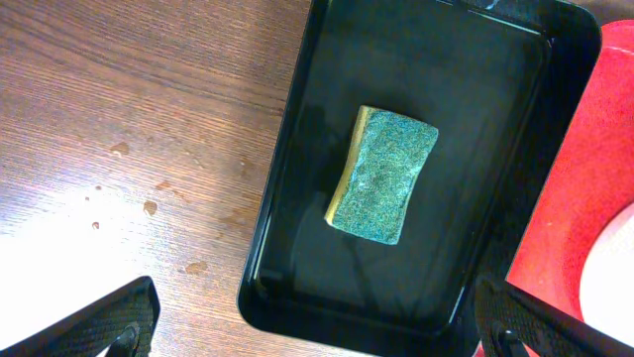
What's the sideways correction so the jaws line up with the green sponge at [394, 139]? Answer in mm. right 55 millimeters
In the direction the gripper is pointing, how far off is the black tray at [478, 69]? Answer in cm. 19.0 centimeters
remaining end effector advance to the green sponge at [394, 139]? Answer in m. 0.150 meters
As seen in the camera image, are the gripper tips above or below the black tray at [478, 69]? below
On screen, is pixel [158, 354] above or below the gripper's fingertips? below
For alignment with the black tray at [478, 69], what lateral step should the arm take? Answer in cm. right 12.5 centimeters
